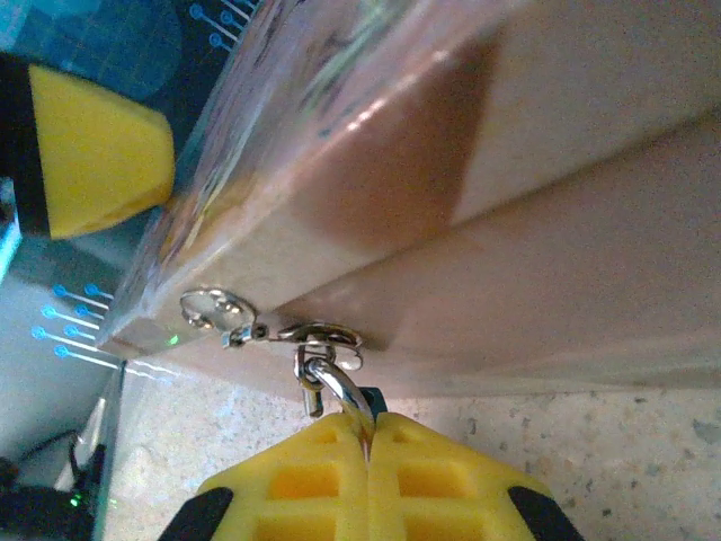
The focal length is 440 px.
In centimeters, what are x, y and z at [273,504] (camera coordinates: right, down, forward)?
(-1.2, 3.2, 6.0)

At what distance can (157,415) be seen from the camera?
398mm

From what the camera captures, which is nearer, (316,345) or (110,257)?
(316,345)

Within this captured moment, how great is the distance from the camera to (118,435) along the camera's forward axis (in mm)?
501

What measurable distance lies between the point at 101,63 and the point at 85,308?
0.366m

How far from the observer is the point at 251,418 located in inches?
9.15

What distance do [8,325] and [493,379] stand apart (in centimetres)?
78.6

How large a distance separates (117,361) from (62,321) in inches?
4.15

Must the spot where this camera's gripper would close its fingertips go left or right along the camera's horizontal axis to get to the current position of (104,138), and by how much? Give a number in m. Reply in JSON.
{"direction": "left", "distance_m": 0.085}

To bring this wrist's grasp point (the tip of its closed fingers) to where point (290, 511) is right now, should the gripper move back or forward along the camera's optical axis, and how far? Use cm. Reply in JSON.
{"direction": "back", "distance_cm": 3.4}

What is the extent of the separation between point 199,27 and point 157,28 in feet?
0.197

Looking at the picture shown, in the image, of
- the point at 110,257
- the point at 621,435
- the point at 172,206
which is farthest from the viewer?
the point at 110,257

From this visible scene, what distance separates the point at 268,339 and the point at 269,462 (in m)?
0.030

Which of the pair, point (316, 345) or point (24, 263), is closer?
point (316, 345)

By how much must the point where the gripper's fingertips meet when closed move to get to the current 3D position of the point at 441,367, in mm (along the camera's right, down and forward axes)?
(17, -12, 12)

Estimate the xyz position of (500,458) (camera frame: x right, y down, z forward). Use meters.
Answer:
(0.034, 0.045, 0.109)

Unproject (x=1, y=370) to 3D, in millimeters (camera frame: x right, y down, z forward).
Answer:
(-548, 145, 663)

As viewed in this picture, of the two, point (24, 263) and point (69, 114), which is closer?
point (69, 114)

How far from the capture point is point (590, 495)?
8.9cm

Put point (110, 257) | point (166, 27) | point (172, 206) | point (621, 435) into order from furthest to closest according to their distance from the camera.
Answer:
point (110, 257)
point (166, 27)
point (172, 206)
point (621, 435)

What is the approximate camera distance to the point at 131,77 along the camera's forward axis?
638 mm

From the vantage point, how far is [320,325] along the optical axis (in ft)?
0.296

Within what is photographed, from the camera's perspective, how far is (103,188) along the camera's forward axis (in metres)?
0.146

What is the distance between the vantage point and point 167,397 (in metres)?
0.394

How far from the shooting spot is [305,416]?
0.190 meters

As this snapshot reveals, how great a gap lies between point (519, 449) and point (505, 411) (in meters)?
0.010

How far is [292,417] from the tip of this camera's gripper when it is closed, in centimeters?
11.5
